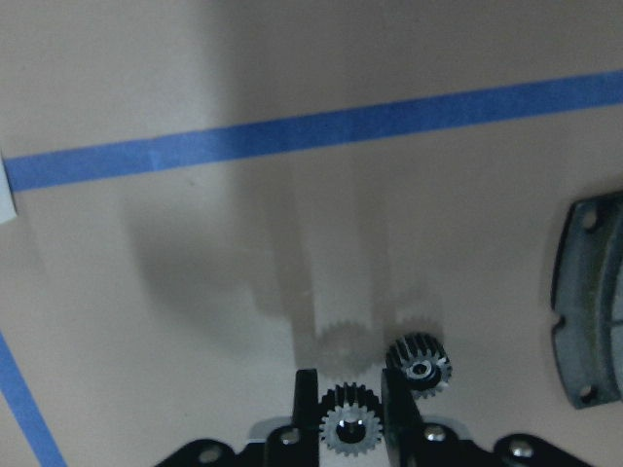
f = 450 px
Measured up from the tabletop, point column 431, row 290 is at 0.0 cm.
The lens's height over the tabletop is 13.3 cm.
